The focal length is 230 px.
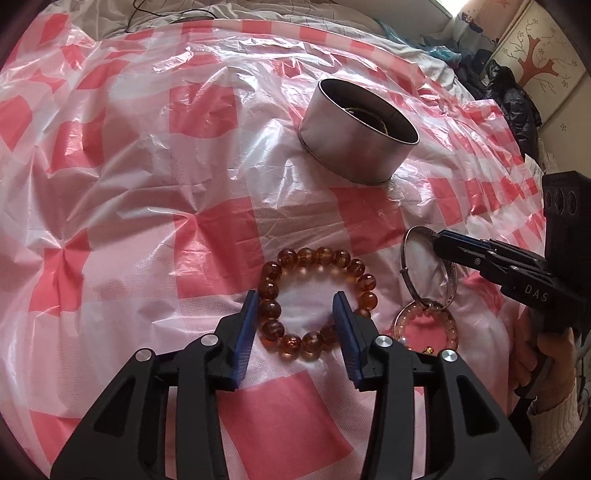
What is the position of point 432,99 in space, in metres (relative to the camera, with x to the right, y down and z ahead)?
(0.364, -0.370, 0.429)

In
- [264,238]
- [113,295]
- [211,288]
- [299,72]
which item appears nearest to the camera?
[113,295]

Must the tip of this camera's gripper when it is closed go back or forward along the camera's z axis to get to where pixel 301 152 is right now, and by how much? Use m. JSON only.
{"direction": "forward", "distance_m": 0.037}

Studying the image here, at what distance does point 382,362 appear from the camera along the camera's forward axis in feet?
0.23

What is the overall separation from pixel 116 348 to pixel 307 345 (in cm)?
9.5

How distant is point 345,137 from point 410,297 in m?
0.12

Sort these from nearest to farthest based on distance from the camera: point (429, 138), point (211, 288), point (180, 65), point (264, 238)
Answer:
point (211, 288)
point (264, 238)
point (180, 65)
point (429, 138)

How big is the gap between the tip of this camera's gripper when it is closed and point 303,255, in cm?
2.7

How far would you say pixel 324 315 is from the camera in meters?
0.12

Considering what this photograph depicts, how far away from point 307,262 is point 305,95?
7.56 inches

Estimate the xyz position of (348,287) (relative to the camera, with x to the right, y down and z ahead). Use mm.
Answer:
(33, 29, 134)

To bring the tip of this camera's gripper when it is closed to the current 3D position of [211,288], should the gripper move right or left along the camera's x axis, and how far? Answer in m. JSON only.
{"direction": "left", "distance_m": 0.043}

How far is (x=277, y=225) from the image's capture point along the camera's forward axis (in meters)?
0.14

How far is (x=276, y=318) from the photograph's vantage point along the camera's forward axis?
0.369 ft

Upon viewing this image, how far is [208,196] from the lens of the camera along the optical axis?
0.13m

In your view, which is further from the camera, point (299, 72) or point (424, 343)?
point (299, 72)

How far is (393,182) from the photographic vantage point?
0.19 m

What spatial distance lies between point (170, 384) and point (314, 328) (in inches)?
3.07

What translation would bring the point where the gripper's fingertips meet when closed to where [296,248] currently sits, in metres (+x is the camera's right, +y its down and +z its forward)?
(0.002, -0.030, 0.006)

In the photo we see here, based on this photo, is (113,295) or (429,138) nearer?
(113,295)

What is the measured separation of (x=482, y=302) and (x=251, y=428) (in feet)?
0.69

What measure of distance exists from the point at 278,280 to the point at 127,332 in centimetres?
8.5

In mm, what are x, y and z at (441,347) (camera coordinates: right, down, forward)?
(110, 80, 130)

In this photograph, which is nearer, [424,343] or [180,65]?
[424,343]

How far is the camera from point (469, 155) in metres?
0.28

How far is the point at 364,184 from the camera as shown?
0.17 meters

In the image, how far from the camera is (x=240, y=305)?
0.366 feet
